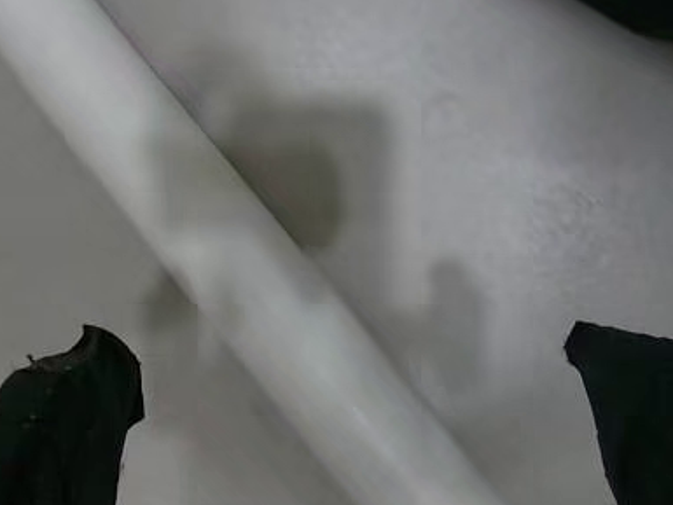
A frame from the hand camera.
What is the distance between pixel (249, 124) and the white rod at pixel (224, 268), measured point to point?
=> 3.8 cm.
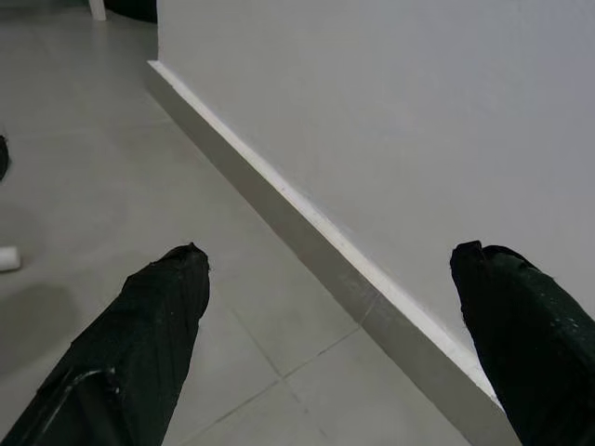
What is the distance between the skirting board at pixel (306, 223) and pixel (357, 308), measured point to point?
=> 17.6 cm.
